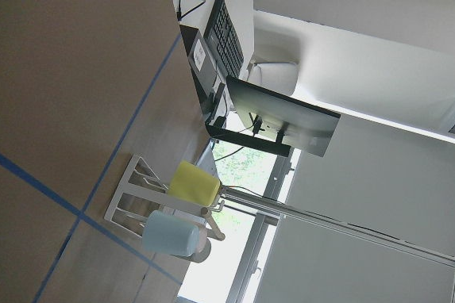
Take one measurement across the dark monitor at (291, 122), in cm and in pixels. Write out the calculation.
Physical size: about 31.2 cm
Endpoints: (233, 103), (331, 136)
Apparent size = sqrt((331 - 233)^2 + (136 - 103)^2) = 103 px
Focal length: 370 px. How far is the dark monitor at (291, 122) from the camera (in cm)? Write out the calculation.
Depth = focal length * physical size / apparent size = 370 * 31.2 / 103 = 112.1 cm
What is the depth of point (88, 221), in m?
0.614
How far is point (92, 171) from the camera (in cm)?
58.0
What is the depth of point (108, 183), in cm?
63.6
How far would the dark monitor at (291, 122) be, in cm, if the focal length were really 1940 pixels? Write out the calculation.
Depth = focal length * physical size / apparent size = 1940 * 31.2 / 103 = 587.7 cm
